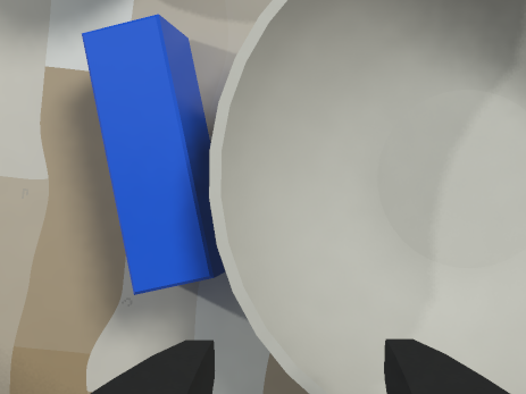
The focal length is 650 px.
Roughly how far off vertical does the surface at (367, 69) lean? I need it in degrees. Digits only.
54
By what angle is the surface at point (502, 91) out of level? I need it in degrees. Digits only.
5
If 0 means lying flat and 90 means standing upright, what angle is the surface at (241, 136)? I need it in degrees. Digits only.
73
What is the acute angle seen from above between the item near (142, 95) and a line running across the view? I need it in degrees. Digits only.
78
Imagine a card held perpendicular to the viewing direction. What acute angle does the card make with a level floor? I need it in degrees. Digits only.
10
